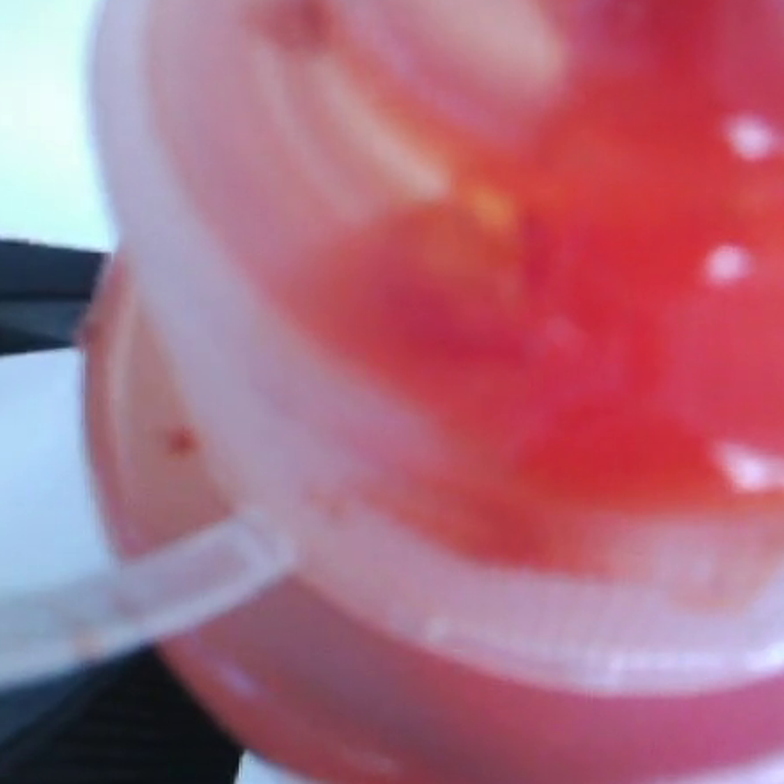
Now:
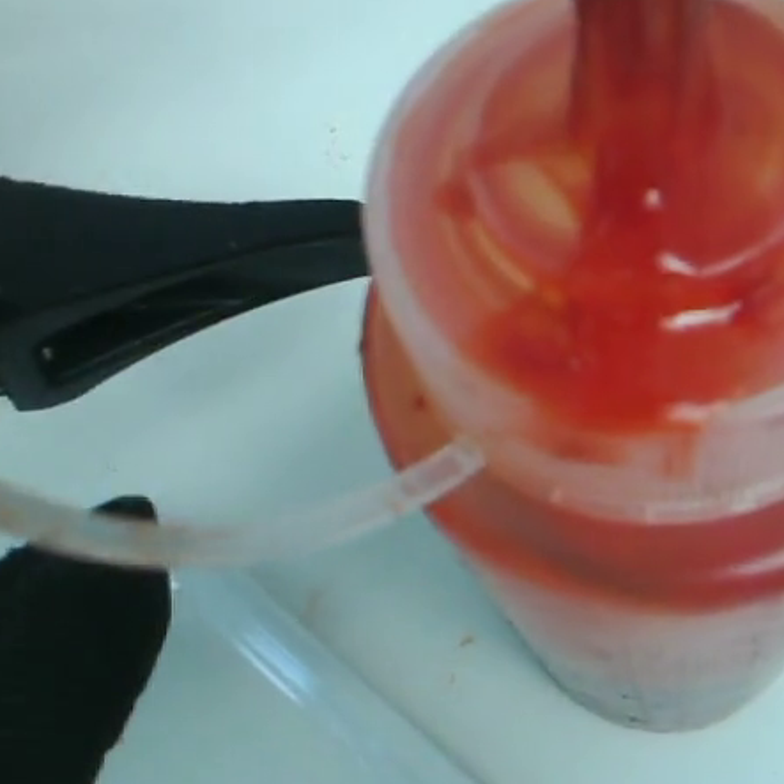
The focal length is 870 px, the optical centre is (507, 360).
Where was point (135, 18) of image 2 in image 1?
out of view
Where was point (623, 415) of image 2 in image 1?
moved
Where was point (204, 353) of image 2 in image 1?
out of view
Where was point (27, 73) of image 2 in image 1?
out of view
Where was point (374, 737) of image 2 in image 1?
out of view
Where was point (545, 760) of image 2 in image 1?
out of view
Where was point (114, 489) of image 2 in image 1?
out of view
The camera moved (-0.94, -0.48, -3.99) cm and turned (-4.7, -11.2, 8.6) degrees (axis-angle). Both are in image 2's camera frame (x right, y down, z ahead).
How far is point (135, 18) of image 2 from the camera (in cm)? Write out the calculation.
Match in image 1: out of view, so can't triangulate
Estimated depth: about 36.8 cm
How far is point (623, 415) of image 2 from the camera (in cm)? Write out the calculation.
Match in image 1: it moved, so can't triangulate
Estimated depth: about 7.6 cm
